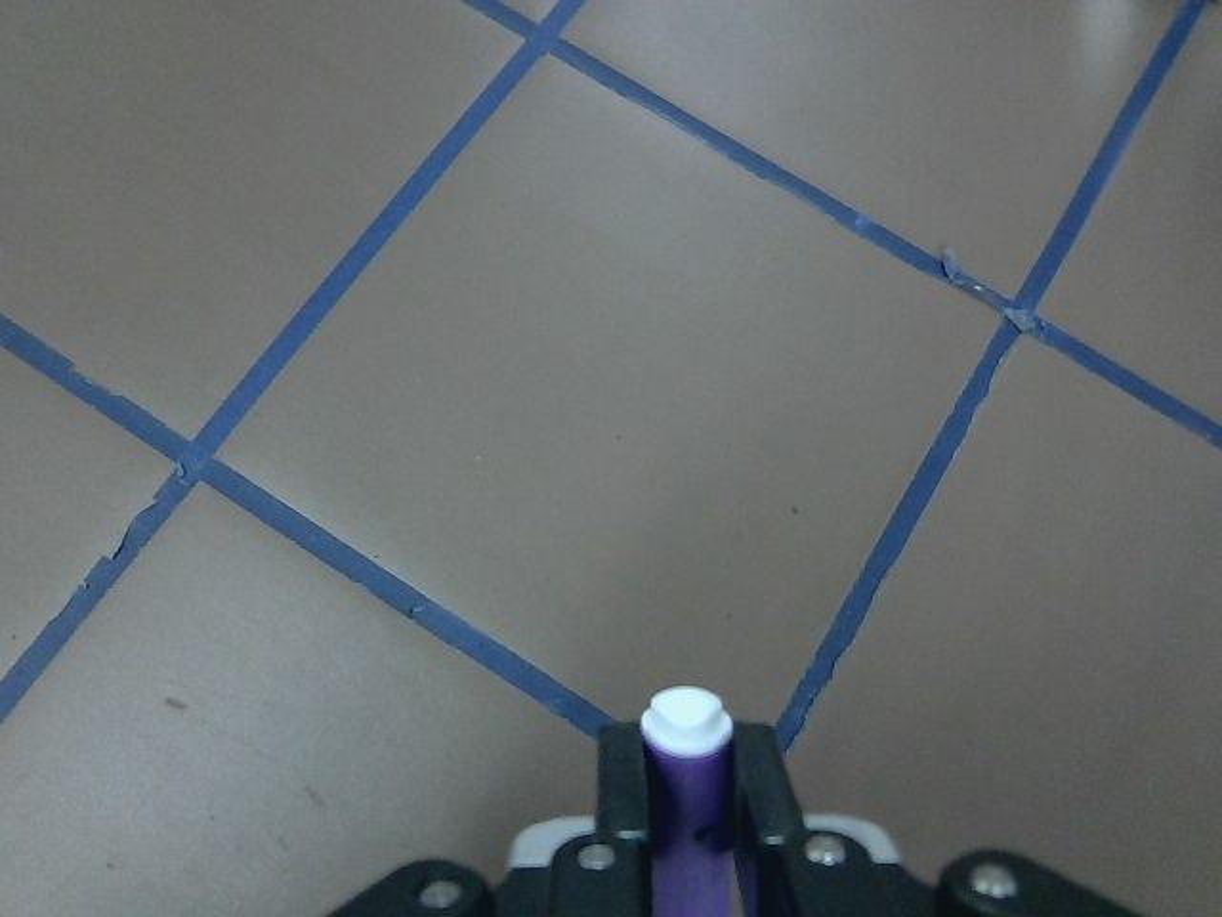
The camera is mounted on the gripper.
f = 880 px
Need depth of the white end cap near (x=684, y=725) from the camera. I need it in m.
Around 0.143 metres.

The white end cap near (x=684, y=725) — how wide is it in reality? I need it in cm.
About 1.5 centimetres across.

